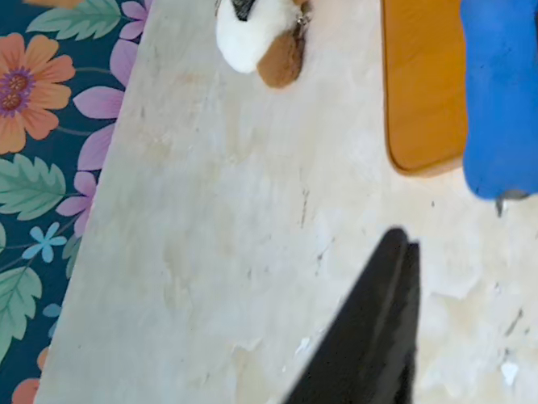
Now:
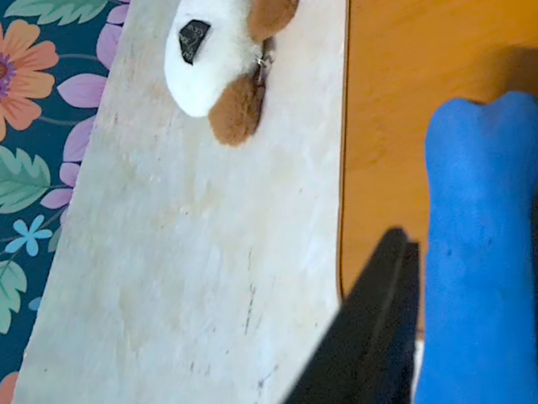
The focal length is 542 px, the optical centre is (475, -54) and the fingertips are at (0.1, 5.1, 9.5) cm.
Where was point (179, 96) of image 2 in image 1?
[231, 52]
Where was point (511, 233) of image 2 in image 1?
[523, 41]
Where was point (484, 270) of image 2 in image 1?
[506, 67]
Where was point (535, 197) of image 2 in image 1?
out of view
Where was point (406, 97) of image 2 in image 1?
[436, 8]
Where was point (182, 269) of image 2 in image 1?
[232, 204]
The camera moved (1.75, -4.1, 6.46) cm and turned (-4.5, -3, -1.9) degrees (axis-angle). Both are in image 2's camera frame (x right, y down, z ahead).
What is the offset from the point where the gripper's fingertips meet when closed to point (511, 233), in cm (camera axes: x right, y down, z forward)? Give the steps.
Same point in image 1: (523, 41)
Lens distortion: small
Corrected for the turn = (523, 41) rotated by (4.5, 3, 1.9) degrees = (549, 0)
Parallax in y = 0 - 233 = -233 px
Pixels from centre = 0 - (-54) = 54 px
Depth = (focal length * move down - pixels from centre * move ahead) / parallax = (542 * (-4.1) - 54 * 6.46) / (-233) = (-2222.2 - 348.84) / (-233) = -2571.04 / (-233) = 11.0 cm
Right of the camera: about 0.7 cm
Down from the camera: about 5.4 cm
From the fingertips = (right, down, depth) - fingertips = (0.7, 5.4, 11.0) - (0.1, 5.1, 9.5) = (0.6, 0.3, 1.5) cm
Between the fingers? maybe
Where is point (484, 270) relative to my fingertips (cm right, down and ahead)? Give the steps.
Same point in image 1: (506, 67)
Lens distortion: small
Corrected for the turn = (506, 67) rotated by (4.5, 3, 1.9) degrees = (531, 25)
Parallax in y = 25 - 270 = -245 px
Pixels from centre = 25 - (-54) = 79 px
Depth = (focal length * move down - pixels from centre * move ahead) / parallax = (542 * (-4.1) - 79 * 6.46) / (-245) = (-2222.2 - 510.34) / (-245) = -2732.54 / (-245) = 11.2 cm
Right of the camera: about 0.2 cm
Down from the camera: about 6.3 cm
From the fingertips = (right, down, depth) - fingertips = (0.2, 6.3, 11.2) - (0.1, 5.1, 9.5) = (0.1, 1.2, 1.7) cm
Between the fingers? maybe
